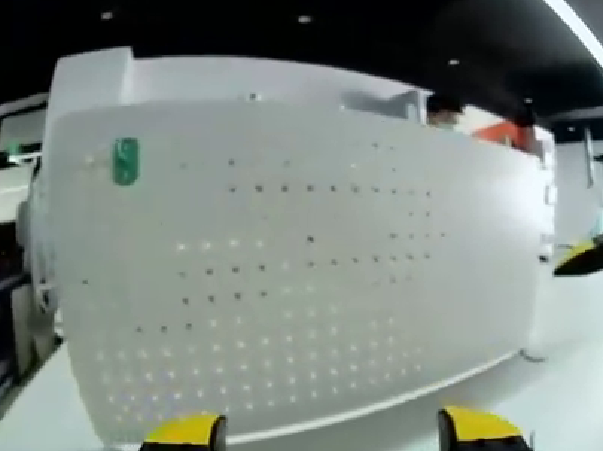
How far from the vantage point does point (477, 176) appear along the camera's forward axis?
39.8cm

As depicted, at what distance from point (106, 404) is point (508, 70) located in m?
3.888

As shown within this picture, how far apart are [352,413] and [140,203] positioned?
0.344m

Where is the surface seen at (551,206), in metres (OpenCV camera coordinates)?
(3.742, -0.436, 3.689)

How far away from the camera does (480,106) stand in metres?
3.427

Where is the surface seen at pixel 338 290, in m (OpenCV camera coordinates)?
(0.040, 0.070, 0.334)

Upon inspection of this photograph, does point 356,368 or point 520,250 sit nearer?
point 356,368

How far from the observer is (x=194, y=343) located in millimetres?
286

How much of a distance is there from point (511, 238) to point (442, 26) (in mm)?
2597

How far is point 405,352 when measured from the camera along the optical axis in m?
0.367

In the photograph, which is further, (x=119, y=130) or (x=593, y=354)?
(x=593, y=354)

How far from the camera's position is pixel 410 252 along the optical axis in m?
0.363

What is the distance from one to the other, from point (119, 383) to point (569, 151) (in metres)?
5.842

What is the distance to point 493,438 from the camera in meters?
0.068

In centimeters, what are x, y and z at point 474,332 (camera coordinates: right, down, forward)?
(26.4, 15.9, 41.1)

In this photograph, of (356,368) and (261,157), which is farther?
(356,368)

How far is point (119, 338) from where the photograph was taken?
0.262 meters

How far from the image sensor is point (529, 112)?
3.397m

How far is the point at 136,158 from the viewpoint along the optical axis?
0.871ft

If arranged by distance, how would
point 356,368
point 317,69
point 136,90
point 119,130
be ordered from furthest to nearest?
1. point 317,69
2. point 136,90
3. point 356,368
4. point 119,130

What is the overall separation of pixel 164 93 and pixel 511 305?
113.30 inches

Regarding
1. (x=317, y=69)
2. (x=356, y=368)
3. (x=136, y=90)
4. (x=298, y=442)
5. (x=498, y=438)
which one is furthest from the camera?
(x=317, y=69)

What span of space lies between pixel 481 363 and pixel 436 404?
0.138m
